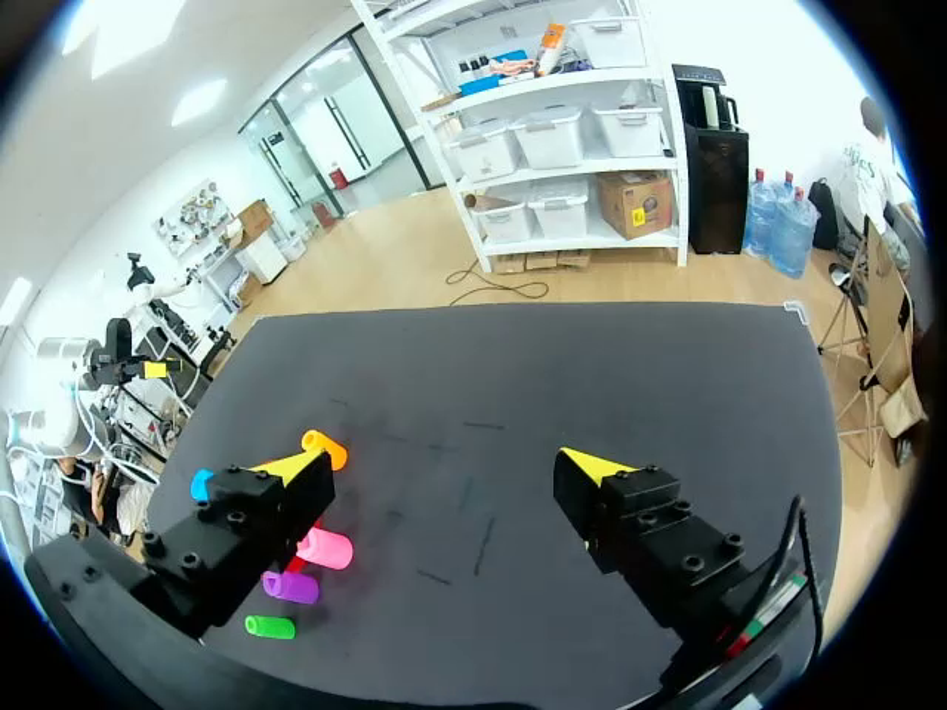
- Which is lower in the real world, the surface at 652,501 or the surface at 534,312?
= surface at 534,312
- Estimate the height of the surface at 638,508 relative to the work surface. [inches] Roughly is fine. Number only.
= 7
